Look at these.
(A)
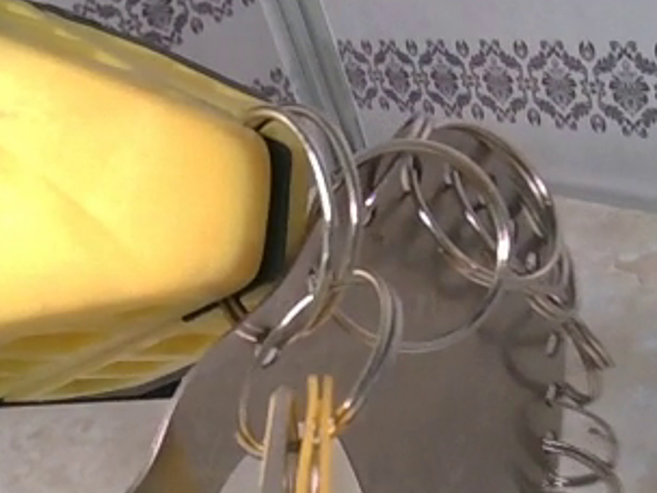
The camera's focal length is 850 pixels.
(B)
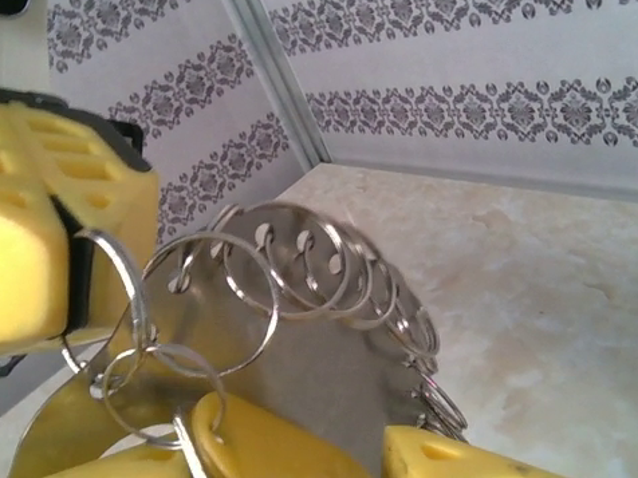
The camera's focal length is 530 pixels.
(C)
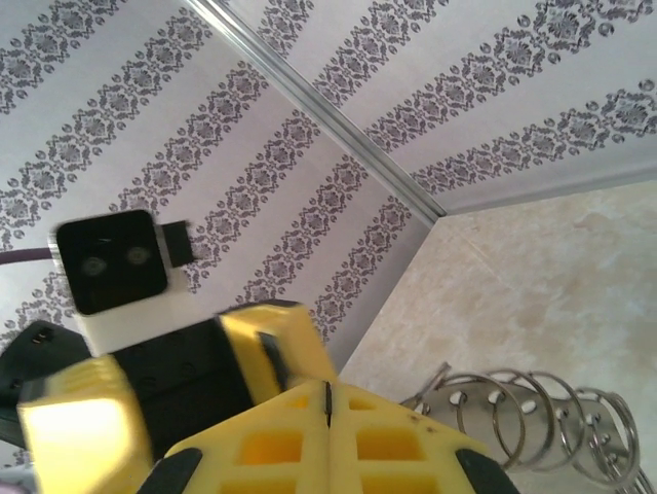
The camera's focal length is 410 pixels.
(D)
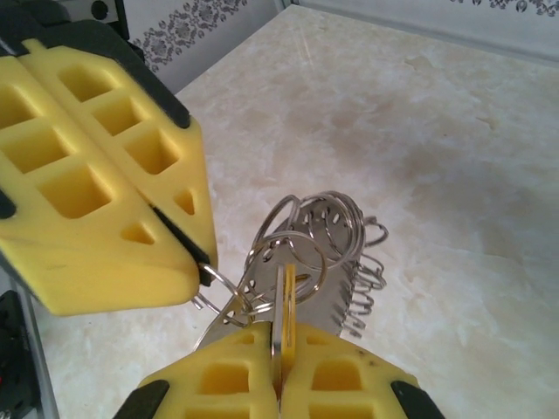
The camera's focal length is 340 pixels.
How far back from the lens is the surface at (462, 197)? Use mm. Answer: 366 mm.
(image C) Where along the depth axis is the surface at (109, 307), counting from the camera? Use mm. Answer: 175 mm.
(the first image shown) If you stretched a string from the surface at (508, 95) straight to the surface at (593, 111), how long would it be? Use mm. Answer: 79 mm.
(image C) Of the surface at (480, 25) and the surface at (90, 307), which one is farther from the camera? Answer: The surface at (480, 25).
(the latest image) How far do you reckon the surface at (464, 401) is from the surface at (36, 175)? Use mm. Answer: 323 mm.
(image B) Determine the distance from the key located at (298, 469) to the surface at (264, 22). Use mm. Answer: 790 mm.
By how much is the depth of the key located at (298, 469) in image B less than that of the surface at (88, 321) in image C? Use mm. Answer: 78 mm.
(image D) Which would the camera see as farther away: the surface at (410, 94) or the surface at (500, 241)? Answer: The surface at (410, 94).
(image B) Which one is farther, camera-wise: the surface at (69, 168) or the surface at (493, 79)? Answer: The surface at (493, 79).
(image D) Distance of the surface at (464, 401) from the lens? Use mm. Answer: 270 mm.
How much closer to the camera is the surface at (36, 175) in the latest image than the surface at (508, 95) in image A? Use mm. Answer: 644 mm.
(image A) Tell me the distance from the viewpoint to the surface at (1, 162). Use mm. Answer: 83 mm.
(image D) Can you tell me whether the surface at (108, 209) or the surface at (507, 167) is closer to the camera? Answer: The surface at (108, 209).
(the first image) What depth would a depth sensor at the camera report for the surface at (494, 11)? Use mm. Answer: 677 mm.
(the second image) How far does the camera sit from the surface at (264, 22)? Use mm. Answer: 788 mm.
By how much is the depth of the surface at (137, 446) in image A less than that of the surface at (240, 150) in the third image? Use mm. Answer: 196 mm.
